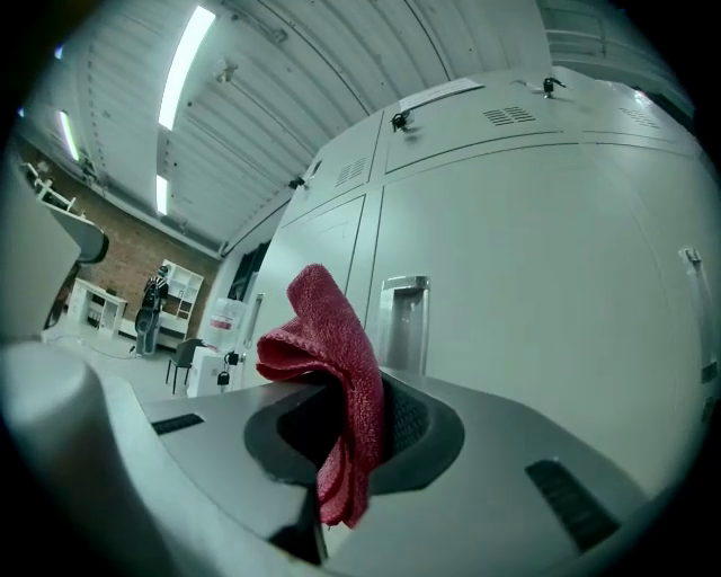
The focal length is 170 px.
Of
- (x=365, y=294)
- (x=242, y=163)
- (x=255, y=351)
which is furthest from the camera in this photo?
(x=242, y=163)

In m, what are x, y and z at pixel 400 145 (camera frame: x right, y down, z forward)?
(0.069, -0.242, 0.243)

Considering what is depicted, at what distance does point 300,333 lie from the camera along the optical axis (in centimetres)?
9.2

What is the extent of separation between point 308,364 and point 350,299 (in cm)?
9.9

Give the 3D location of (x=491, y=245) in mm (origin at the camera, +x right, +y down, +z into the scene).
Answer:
(103, -32, 113)

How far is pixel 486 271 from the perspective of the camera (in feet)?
0.362

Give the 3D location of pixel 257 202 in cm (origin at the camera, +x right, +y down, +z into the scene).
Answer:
(-164.1, -132.9, 231.3)

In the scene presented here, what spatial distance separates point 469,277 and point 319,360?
11.7 cm

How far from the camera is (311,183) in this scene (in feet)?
1.353

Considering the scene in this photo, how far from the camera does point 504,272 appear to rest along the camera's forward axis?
0.334 feet

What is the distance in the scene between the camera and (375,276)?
6.63 inches

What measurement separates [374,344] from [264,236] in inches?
128.90

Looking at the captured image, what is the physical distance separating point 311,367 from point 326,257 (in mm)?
170

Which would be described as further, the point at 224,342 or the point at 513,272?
the point at 224,342

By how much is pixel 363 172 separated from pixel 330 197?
7.6 cm

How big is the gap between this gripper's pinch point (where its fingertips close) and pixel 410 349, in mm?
48

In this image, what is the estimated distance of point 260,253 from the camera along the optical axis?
290.0 cm

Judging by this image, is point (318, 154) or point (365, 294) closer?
point (365, 294)

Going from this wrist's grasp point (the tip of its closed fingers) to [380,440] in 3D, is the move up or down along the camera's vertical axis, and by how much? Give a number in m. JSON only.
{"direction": "down", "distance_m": 0.024}

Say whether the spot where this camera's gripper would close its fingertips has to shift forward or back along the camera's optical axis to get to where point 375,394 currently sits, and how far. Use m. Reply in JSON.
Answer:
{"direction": "back", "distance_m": 0.034}

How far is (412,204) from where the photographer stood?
0.579 feet

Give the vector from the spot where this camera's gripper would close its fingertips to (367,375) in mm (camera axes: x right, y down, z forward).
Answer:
(10, -12, -33)

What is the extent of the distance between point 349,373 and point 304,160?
2.204m

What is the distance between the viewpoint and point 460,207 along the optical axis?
5.54 inches

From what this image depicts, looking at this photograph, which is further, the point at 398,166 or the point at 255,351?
the point at 255,351

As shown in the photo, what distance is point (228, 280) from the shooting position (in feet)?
10.729

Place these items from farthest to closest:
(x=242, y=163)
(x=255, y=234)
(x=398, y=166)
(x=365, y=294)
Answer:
(x=255, y=234), (x=242, y=163), (x=398, y=166), (x=365, y=294)
